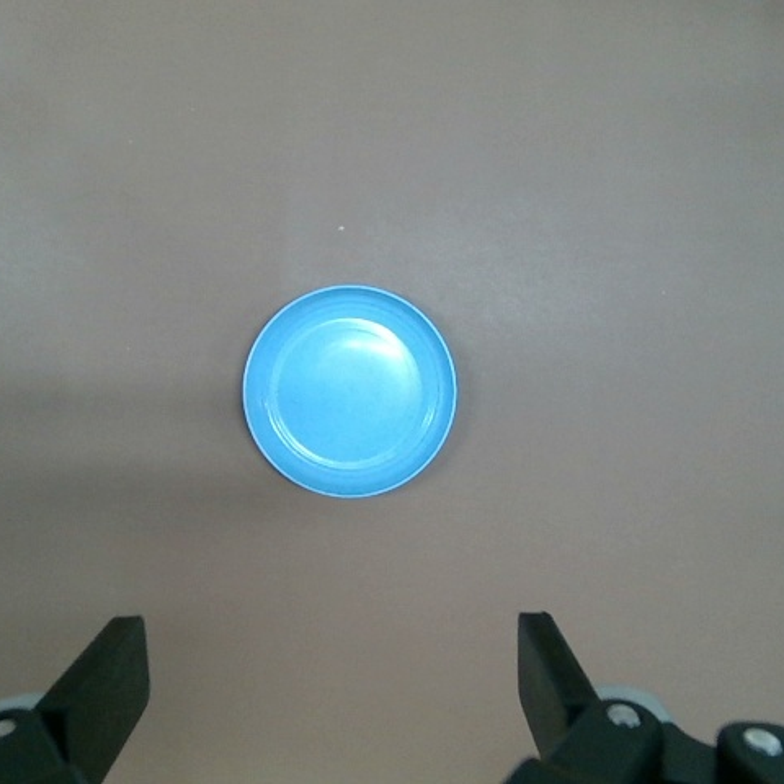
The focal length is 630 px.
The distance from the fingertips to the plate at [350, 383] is 0.443m.
